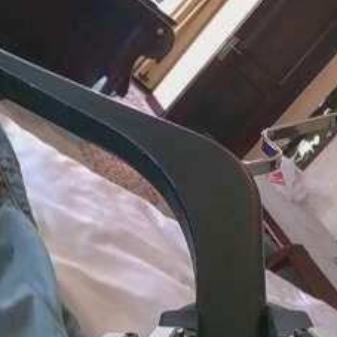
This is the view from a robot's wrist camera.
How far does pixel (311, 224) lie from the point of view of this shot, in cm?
Pixel (311, 224) sits about 378.9 centimetres away.

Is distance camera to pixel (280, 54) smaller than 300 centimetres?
No

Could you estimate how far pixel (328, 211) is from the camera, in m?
The camera is 4.320 metres from pixel (328, 211).

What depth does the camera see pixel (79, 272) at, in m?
It's 0.675 metres away.

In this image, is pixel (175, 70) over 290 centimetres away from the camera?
Yes

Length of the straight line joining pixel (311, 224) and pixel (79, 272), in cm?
roughly 329.4 centimetres

